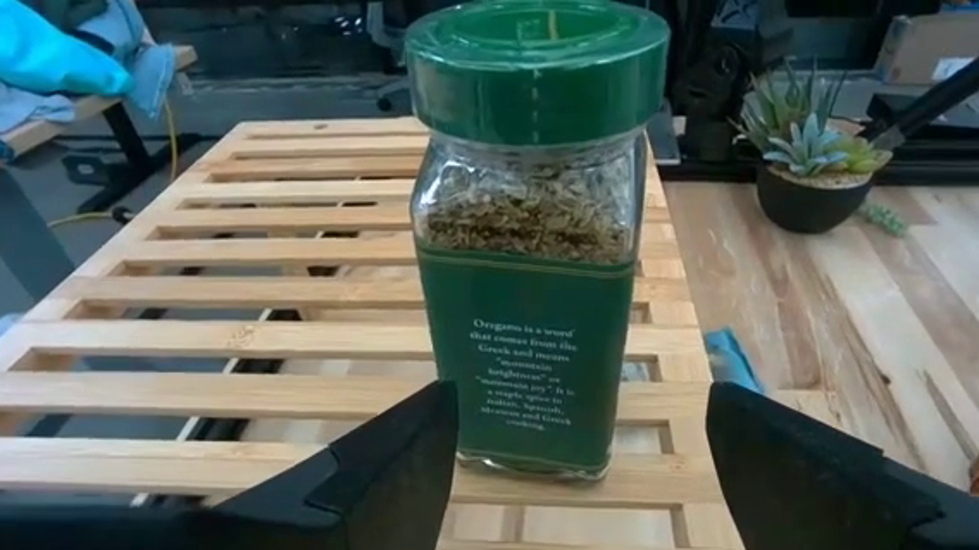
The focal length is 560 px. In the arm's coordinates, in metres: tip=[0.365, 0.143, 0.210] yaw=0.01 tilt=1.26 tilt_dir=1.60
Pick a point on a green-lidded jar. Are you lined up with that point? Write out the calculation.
Green-lidded jar: at (533, 233)
Spot straight below the gripper: (576, 547)
Gap right in the image ~ -0.005 m
Gap up in the image ~ 0.017 m
Image right, in the arm's axes = (cos(yaw), sin(yaw)) = (cos(0.01), sin(0.01)) = (1.000, 0.010)
Image up, in the arm's axes = (-sin(yaw), cos(yaw)) = (-0.010, 1.000)
Move = gap right * image right + gap up * image up = -0.005 * (1.000, 0.010) + 0.017 * (-0.010, 1.000) = (-0.005, 0.017) m
Goal = tip + move = (0.365, 0.143) + (-0.005, 0.017) = (0.360, 0.160) m
Distance to move = sqrt((-0.005)**2 + 0.017**2) = 0.018 m
Lined up (within 0.02 m)? 0.018 < 0.02, so yes
